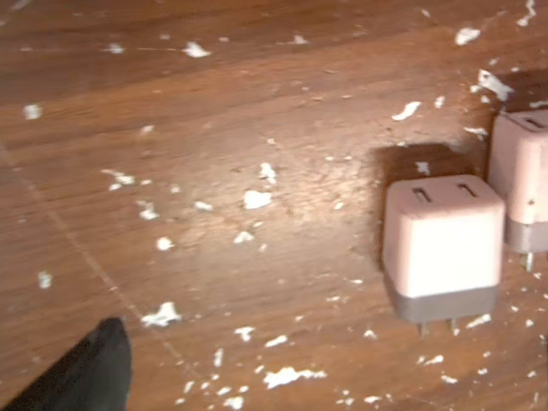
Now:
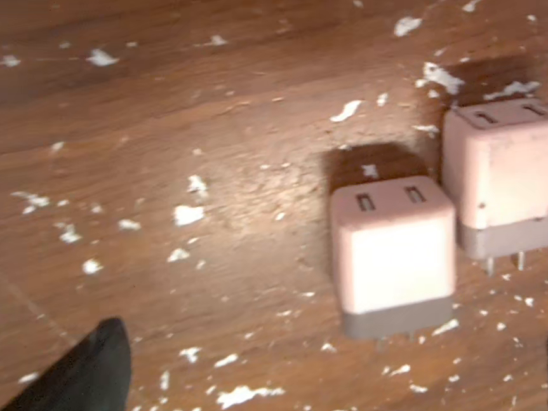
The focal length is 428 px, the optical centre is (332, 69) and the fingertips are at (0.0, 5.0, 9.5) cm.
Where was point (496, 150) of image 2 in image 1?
[547, 152]
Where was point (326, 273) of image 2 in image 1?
[376, 262]
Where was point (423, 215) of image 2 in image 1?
[476, 208]
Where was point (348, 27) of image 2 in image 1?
[415, 34]
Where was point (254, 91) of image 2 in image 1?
[327, 88]
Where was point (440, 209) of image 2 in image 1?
[491, 204]
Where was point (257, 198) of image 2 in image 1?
[319, 187]
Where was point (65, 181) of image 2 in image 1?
[149, 162]
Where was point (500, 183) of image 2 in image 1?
[547, 183]
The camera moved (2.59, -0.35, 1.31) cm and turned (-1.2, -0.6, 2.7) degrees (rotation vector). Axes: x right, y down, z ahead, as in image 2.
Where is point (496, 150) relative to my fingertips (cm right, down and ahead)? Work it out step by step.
Same point in image 1: (547, 152)
Lens distortion: small
Without the rotation = (547, 152) rotated by (1.2, 0.6, -2.7) degrees = (555, 133)
Shift in x = 555 − 496 = 59 px
Pixels from centre = 555 − 332 = 223 px
Depth = (focal length × move right − pixels from centre × move ahead) ÷ shift = (428 × 2.59 − 223 × 1.31) ÷ 59 = (1108.52 − 292.13) ÷ 59 = 816.39 ÷ 59 = 13.8 cm
Right of the camera = (x − centre x) × depth ÷ focal length = (496 − 332) × 13.8 ÷ 428 = 5.3 cm
Down from the camera = (y − centre y) × depth ÷ focal length = (150 − 69) × 13.8 ÷ 428 = 2.6 cm
From the fingertips = (right, down, depth) − fingertips = (5.3, 2.6, 13.8) − (0.0, 5.0, 9.5) = (5.3, -2.4, 4.3) cm
Between the fingers? no
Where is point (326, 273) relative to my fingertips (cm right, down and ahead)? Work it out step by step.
Same point in image 1: (376, 262)
Lens distortion: small
Without the rotation = (376, 262) rotated by (1.2, 0.6, -2.7) degrees = (389, 249)
Shift in x = 389 − 326 = 63 px
Pixels from centre = 389 − 332 = 57 px
Depth = (focal length × move right − pixels from centre × move ahead) ÷ shift = (428 × 2.59 − 57 × 1.31) ÷ 63 = (1108.52 − 74.67) ÷ 63 = 1033.85 ÷ 63 = 16.4 cm
Right of the camera ≈ -0.2 cm
Down from the camera ≈ 7.3 cm
From the fingertips = (right, down, depth) − fingertips = (-0.2, 7.3, 16.4) − (0.0, 5.0, 9.5) = (-0.2, 2.3, 6.9) cm
Between the fingers? no
